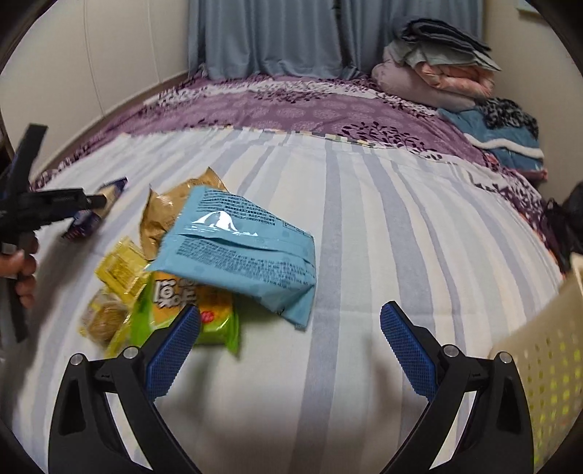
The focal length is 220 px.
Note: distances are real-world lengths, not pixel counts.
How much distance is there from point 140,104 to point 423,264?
127.5 centimetres

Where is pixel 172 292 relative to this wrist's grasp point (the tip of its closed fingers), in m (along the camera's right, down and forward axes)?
(-0.079, -0.002, 0.001)

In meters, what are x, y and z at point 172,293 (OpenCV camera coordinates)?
(-0.077, 0.035, 0.130)

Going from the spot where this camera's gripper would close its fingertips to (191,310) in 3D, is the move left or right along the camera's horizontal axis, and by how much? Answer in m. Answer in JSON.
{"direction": "left", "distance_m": 0.050}

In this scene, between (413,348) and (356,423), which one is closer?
(413,348)

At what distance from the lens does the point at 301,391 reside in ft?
0.369

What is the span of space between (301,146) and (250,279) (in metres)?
0.426

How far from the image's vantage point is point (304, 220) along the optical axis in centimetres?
21.3

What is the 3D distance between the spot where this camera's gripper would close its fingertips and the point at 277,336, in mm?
29

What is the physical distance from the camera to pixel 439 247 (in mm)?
189

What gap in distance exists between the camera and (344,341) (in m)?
0.134

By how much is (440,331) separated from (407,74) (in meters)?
1.203

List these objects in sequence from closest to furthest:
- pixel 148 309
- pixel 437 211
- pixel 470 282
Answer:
pixel 148 309 < pixel 470 282 < pixel 437 211

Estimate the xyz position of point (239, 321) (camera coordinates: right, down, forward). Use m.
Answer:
(-0.035, 0.055, 0.144)

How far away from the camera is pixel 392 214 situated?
22.3 centimetres

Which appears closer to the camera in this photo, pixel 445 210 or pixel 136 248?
pixel 136 248

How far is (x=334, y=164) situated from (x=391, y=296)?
0.214 m

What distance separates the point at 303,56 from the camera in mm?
978

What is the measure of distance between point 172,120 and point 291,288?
0.824m

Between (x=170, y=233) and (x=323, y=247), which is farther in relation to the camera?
(x=323, y=247)

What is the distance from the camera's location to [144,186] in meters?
0.271

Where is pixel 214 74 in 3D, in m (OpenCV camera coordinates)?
(-0.479, -1.046, 1.067)

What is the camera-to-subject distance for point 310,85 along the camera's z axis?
915mm

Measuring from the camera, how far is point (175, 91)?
94.1 centimetres

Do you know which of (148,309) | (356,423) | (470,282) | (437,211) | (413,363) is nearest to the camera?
(413,363)

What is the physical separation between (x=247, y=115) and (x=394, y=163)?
50.6cm

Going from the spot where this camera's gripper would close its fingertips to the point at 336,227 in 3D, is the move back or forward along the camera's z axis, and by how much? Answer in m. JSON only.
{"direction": "forward", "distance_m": 0.078}
